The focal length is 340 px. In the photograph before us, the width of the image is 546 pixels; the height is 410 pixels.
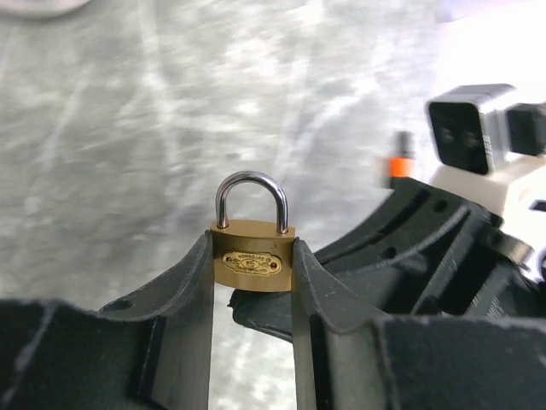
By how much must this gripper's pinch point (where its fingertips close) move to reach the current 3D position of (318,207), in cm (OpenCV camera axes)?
(5.3, -1.8, 18.9)

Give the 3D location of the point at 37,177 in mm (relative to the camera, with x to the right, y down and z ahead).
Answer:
(-111, -14, 156)

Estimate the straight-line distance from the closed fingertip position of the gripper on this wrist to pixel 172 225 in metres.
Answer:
0.09

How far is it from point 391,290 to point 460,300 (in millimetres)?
32

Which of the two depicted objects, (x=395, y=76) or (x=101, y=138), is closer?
(x=101, y=138)

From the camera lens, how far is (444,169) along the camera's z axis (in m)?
0.20

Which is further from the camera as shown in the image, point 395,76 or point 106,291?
point 395,76

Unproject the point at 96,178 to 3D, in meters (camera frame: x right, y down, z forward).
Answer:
(-0.093, -0.015, 0.176)

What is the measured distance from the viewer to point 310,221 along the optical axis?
0.33 m

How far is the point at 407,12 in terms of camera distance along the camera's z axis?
454 mm

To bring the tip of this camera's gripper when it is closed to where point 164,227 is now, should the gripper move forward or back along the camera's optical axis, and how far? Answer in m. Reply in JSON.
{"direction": "forward", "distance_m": 0.061}

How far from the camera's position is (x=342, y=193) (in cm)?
37.2

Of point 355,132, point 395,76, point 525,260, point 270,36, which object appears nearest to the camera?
point 525,260

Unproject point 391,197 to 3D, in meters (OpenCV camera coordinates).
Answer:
(0.067, -0.005, 0.187)

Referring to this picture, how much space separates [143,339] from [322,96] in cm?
31.0

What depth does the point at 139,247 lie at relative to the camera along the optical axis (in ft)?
0.65

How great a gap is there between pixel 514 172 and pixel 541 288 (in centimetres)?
6.7

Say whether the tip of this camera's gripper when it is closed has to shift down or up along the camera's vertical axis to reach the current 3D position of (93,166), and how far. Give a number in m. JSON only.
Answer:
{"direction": "up", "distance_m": 0.039}

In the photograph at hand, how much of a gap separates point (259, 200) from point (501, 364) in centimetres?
24.4

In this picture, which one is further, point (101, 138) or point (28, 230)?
point (101, 138)

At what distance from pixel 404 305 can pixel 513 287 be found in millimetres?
57

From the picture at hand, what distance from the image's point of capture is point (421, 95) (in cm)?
52.9

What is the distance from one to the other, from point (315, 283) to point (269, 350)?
23.6cm

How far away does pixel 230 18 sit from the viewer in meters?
0.23

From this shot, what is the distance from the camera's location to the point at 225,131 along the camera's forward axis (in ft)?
0.78

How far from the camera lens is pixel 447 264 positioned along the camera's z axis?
0.16 metres

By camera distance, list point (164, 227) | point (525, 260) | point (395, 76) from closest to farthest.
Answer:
point (525, 260), point (164, 227), point (395, 76)
